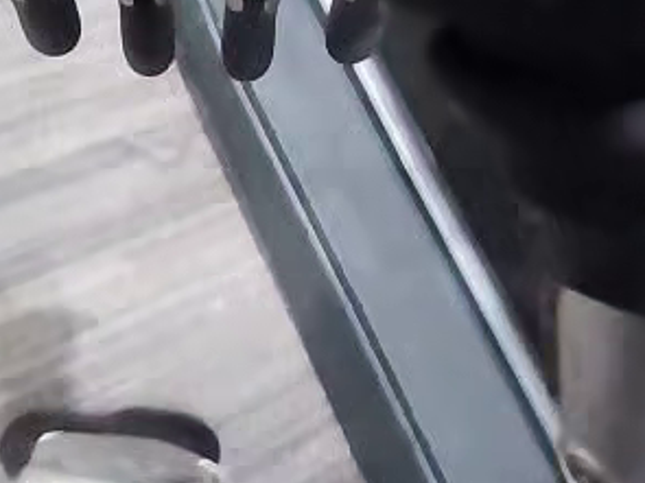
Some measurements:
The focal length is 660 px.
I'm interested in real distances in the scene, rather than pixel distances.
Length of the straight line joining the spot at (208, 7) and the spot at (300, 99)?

Looks like 12 cm.

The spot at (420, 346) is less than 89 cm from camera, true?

Yes

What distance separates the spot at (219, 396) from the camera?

It's about 64 cm away.

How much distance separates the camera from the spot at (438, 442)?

The camera is 54 cm from the spot at (438, 442).

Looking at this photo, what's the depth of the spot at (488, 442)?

It's 55 cm away.

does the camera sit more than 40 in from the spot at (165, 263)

No

